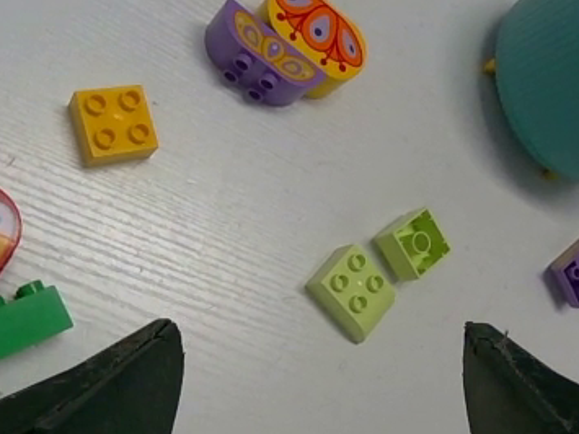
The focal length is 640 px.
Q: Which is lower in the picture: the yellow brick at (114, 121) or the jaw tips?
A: the jaw tips
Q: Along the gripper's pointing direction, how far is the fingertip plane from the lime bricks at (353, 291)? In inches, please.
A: 5.1 in
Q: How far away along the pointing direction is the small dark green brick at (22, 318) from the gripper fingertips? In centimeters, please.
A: 6.2 cm
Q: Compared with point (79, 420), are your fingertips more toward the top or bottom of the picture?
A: top
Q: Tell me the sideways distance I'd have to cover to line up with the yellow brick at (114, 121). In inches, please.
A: left by 4.0 in
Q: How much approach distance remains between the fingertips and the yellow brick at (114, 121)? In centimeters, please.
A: 15.6 cm
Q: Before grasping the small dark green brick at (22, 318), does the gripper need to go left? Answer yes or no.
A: yes
